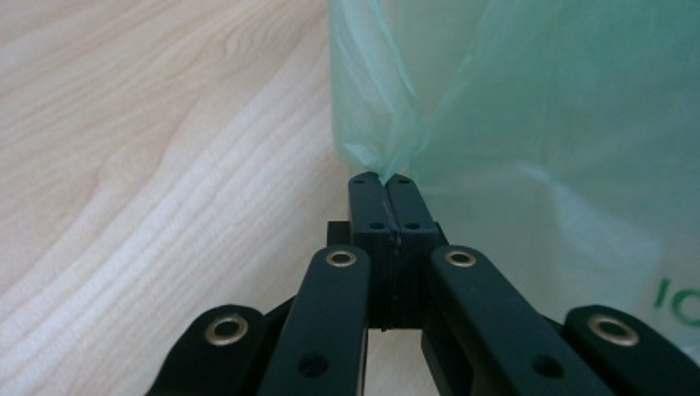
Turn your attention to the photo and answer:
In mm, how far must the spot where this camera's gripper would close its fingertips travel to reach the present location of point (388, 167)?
24

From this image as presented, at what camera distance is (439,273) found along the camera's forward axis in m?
0.072

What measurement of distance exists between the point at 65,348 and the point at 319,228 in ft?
0.348

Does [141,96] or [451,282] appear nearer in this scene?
[451,282]

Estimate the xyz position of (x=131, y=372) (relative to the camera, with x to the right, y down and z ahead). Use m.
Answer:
(-0.081, 0.064, 0.131)

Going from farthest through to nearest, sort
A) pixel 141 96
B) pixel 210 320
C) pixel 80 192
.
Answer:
1. pixel 141 96
2. pixel 80 192
3. pixel 210 320

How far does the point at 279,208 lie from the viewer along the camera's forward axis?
0.554 feet

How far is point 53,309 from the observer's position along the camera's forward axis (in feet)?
0.447

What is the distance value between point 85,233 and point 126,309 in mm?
39

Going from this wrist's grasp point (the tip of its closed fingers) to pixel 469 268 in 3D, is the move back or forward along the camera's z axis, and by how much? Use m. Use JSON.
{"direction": "back", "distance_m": 0.040}

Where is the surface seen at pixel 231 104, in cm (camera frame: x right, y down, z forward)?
(-6.4, -5.1, 19.3)

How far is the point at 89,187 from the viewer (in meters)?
0.161

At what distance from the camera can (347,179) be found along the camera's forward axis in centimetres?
18.2

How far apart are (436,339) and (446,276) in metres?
0.017

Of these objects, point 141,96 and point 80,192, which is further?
point 141,96

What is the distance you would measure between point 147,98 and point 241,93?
4.8cm

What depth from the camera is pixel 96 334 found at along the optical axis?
5.30 inches

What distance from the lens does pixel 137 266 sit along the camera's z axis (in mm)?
148

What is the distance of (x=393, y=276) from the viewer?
3.38 inches

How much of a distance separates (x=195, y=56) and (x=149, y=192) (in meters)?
0.089

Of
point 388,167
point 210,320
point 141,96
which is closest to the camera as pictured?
point 210,320

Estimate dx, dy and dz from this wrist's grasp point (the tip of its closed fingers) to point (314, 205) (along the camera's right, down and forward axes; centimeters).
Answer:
(-2.7, -0.4, 5.9)

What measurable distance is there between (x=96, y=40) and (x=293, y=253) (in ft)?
0.556

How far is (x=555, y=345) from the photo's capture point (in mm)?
53

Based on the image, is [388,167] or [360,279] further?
[388,167]

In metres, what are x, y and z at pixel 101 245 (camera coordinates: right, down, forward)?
(-0.105, 0.020, 0.150)

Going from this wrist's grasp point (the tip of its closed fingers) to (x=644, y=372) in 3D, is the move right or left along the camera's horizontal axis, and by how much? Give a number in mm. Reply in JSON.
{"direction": "right", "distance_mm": 33}
